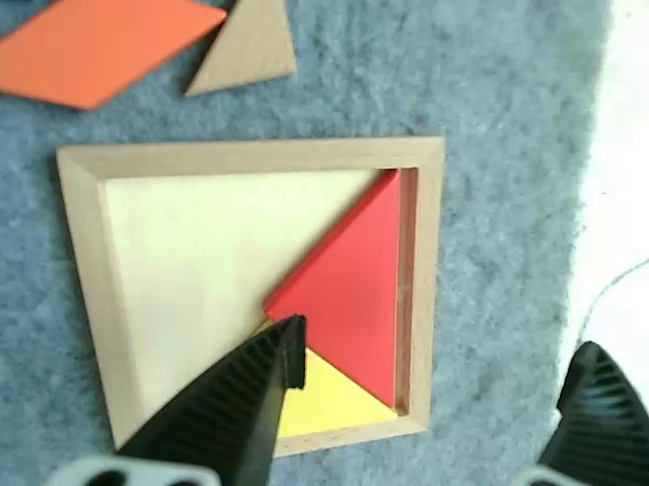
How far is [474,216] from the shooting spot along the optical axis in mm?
177

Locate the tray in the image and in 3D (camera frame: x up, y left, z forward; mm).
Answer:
(87, 273), at (-9, 77, 142)

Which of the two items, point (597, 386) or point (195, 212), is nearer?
point (597, 386)

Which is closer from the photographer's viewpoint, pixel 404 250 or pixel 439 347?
pixel 404 250

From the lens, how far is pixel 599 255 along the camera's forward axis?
19.8 centimetres

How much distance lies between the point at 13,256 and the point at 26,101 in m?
0.047

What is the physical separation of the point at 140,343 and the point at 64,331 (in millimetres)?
24

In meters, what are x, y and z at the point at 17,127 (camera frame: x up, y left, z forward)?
(0.034, 0.093, 0.133)

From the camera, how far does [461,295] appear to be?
0.608ft

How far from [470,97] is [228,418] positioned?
13.3cm

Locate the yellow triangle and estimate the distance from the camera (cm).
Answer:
(330, 400), 17.3 cm

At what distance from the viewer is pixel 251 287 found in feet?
0.524

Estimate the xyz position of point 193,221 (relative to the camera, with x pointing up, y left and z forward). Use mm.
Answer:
(7, 47, 150)

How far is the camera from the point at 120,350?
151 mm

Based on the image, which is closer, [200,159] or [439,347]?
[200,159]

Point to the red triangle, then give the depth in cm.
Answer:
(349, 282), 16.2 cm

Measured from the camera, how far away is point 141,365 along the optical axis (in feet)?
0.519

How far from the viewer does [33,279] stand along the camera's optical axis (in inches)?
5.70

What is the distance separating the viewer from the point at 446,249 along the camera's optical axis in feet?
0.584

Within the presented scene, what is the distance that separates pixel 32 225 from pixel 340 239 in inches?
3.78
